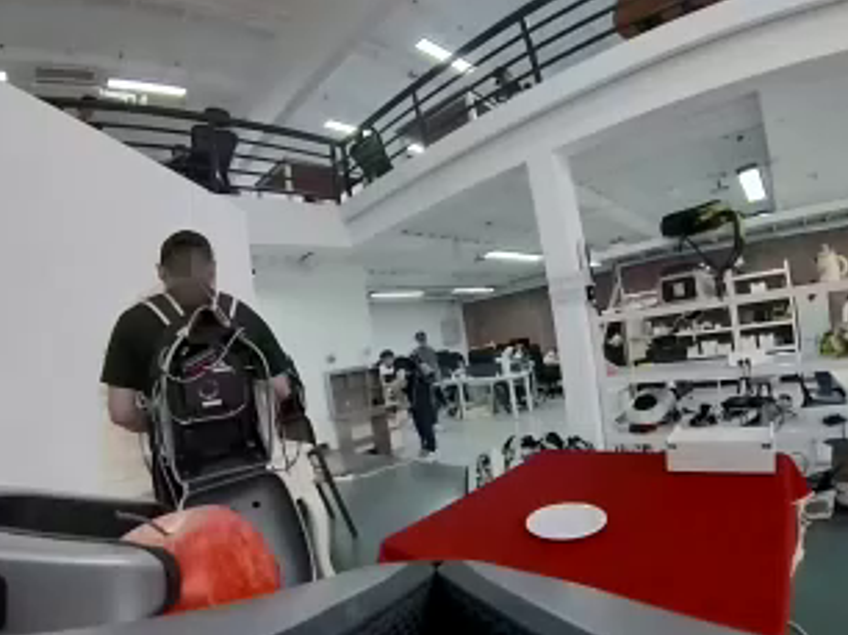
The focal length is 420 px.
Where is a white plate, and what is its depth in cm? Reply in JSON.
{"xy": [563, 525], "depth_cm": 76.8}
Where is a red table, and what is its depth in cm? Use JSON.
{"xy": [688, 531], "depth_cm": 65.2}
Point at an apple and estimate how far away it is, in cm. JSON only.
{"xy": [195, 555], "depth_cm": 14.3}
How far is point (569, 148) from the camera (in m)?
2.67
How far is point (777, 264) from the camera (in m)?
5.49
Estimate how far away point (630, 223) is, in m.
5.28
